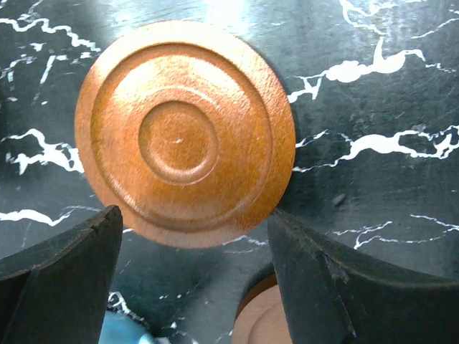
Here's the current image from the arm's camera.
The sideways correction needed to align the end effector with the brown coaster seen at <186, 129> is 0.4 cm to the left.
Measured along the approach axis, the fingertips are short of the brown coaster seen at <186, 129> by 3.0 cm.
